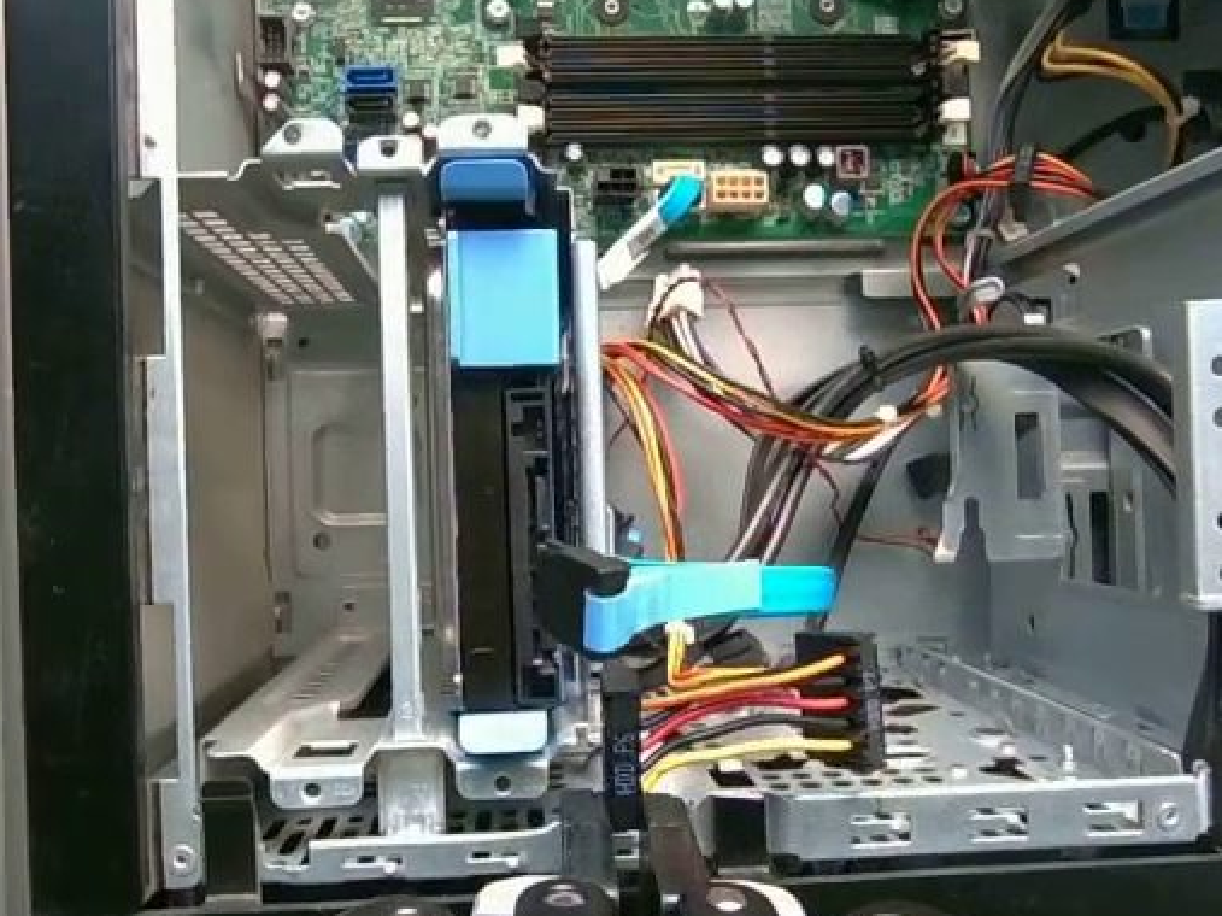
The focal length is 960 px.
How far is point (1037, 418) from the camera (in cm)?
28.8
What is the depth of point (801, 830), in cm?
17.3
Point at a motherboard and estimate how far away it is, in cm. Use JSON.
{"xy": [644, 15], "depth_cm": 32.7}
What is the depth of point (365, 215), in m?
0.23
